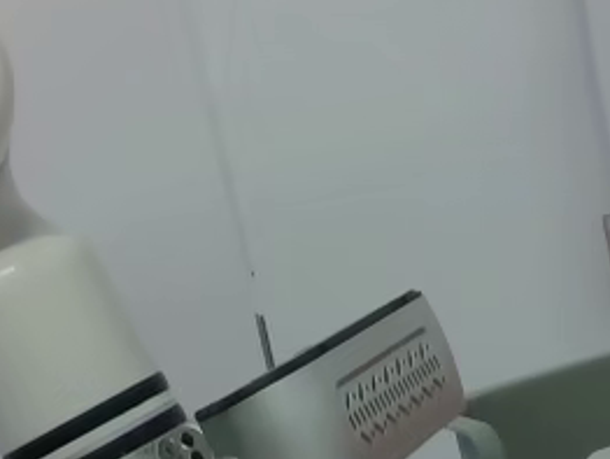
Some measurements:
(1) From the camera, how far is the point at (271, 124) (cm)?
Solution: 93.5 centimeters
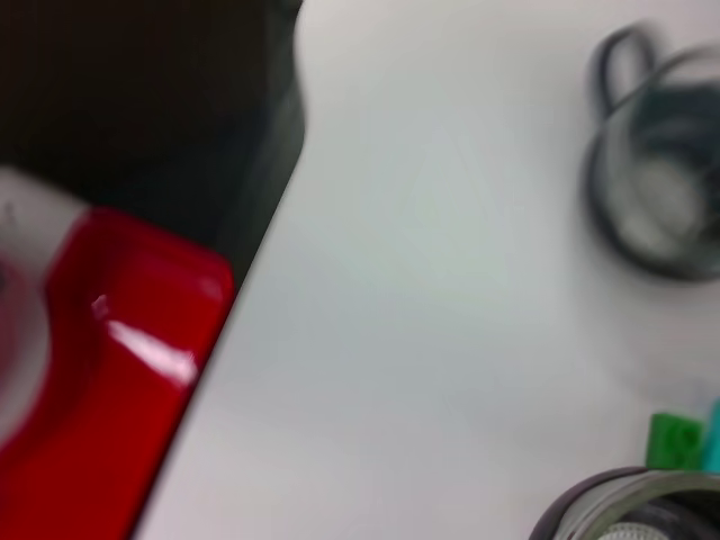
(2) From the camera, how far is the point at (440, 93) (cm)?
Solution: 28.2 centimeters
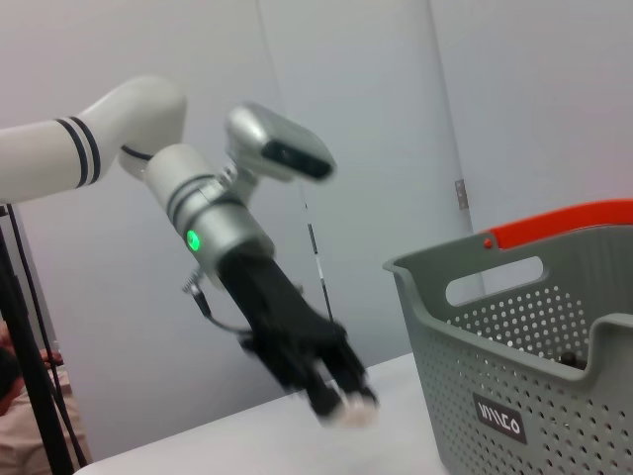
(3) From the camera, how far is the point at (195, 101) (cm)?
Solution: 90.2 centimeters
